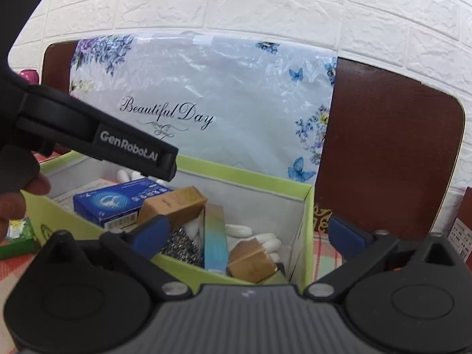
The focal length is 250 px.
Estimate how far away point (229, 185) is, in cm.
28.7
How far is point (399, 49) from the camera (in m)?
0.281
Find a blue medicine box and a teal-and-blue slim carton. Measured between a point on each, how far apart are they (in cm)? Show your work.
Blue medicine box: pixel (119, 202), depth ~ 22.2 cm
Teal-and-blue slim carton: pixel (215, 241), depth ~ 22.4 cm
Difference in the image plane ~ 10.2 cm
Depth difference = 22.4 - 22.2 = 0.2 cm
Total distance = sqrt(difference in the image plane**2 + depth difference**2) = sqrt(10.2**2 + 0.2**2) = 10.2 cm
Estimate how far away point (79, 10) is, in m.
0.388
